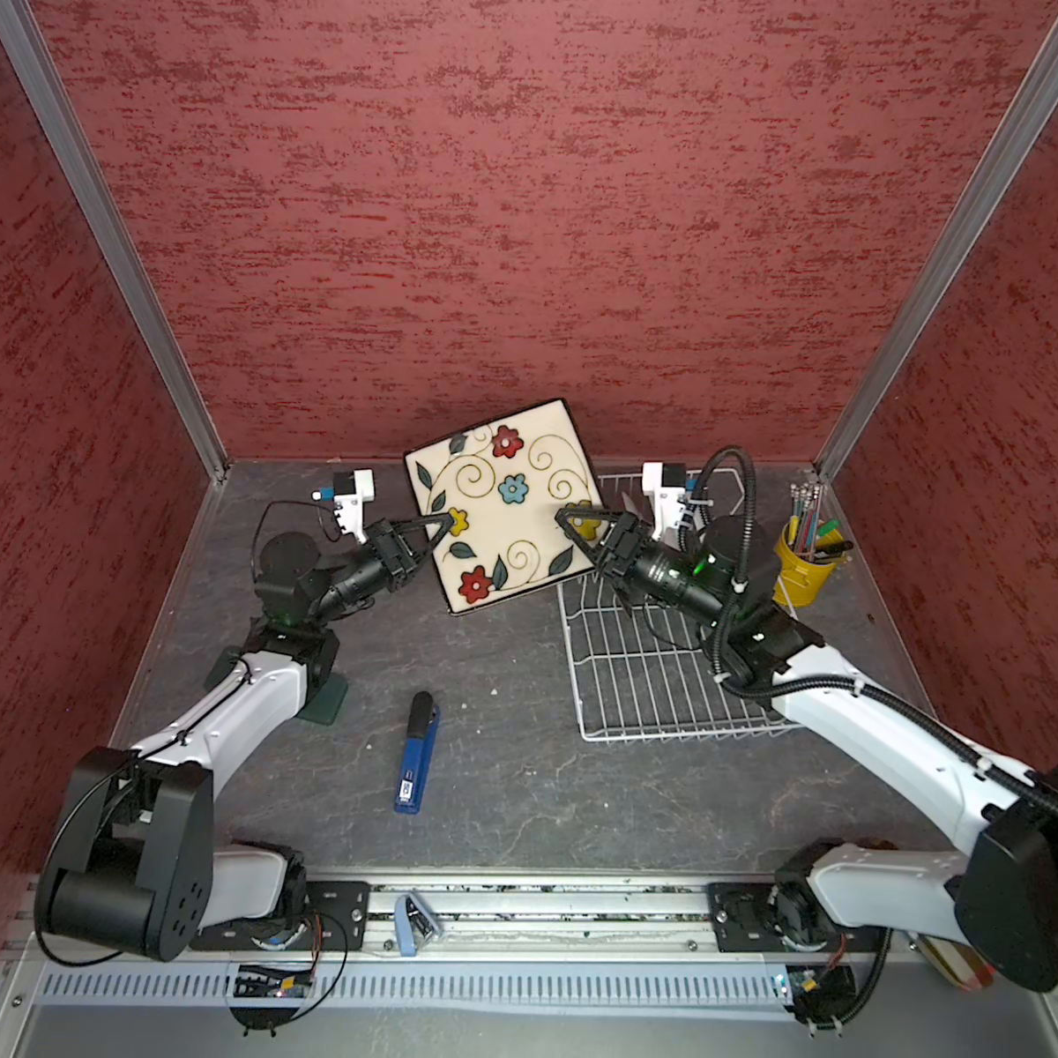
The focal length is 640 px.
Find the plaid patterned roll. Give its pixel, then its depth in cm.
(958, 963), 70.1 cm
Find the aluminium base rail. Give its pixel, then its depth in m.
(421, 939), 0.732 m
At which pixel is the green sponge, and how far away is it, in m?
(326, 714), 0.905 m
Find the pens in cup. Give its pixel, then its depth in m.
(811, 536), 0.999 m
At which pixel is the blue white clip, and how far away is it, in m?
(415, 923), 0.730 m
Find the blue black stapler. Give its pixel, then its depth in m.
(421, 730), 0.855 m
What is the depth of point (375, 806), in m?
0.838
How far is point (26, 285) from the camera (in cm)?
77.0
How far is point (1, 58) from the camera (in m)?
0.739
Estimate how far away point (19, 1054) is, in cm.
67.6
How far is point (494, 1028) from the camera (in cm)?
68.9
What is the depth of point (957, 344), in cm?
95.3
